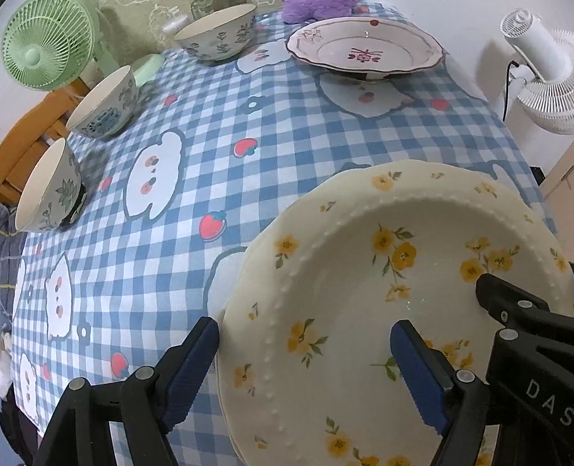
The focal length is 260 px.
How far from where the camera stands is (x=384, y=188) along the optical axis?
0.13m

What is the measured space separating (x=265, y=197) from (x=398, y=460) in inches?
7.47

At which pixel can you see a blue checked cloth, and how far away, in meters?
(214, 145), 0.232 meters

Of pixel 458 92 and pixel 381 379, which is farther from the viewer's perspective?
pixel 458 92

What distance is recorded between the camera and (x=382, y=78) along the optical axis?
221mm

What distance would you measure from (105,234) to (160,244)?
88 millimetres

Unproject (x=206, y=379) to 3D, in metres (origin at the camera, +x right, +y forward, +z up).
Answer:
(-0.054, 0.145, -0.094)

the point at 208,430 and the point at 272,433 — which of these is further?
the point at 208,430

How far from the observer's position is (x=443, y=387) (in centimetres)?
6.0

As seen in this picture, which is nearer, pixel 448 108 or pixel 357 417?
pixel 357 417

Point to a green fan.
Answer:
[47, 41]

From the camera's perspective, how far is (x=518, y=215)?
103mm

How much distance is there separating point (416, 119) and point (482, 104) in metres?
0.09

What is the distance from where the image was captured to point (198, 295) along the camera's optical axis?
0.17 m

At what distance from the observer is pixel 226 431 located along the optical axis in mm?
128

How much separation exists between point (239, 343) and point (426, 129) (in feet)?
0.70

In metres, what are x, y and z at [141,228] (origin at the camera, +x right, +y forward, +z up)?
(-0.132, 0.211, 0.006)

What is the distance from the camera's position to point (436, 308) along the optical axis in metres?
0.12

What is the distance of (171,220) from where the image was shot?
20.5 cm
